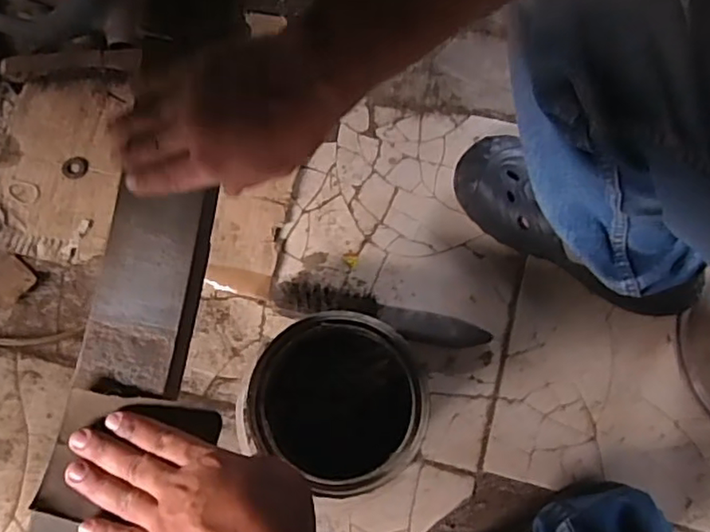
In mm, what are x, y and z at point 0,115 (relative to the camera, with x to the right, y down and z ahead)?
(-418, -177, 719)

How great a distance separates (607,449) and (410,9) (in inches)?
20.27

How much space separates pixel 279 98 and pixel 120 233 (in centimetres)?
17.9

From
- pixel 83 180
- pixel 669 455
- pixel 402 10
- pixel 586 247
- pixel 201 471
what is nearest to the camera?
pixel 402 10

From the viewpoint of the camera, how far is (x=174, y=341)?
1.383 feet

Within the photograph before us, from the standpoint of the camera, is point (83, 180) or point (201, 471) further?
point (83, 180)

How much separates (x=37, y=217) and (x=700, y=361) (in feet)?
2.392

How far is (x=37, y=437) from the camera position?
64.6 cm

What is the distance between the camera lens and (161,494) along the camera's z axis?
0.359 metres

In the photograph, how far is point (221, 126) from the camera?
33.8 centimetres

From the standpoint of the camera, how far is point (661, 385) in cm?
65.0

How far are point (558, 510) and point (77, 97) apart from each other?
68.6cm

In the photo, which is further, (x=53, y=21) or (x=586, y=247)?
(x=53, y=21)

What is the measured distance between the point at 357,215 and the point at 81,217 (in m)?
0.312

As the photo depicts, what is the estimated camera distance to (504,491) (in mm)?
641

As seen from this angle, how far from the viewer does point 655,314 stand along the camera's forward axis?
642 mm

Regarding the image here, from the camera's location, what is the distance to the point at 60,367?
66.5 cm

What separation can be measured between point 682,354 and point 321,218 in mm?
422

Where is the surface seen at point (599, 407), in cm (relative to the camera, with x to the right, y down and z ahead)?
(26.0, 15.0, 64.8)

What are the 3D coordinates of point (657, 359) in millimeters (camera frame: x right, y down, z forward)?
(325, 100, 654)

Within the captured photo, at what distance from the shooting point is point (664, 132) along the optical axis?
36.7 cm

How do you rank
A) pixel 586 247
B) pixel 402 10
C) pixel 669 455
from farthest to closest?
pixel 669 455
pixel 586 247
pixel 402 10

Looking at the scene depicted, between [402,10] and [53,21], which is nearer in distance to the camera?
[402,10]
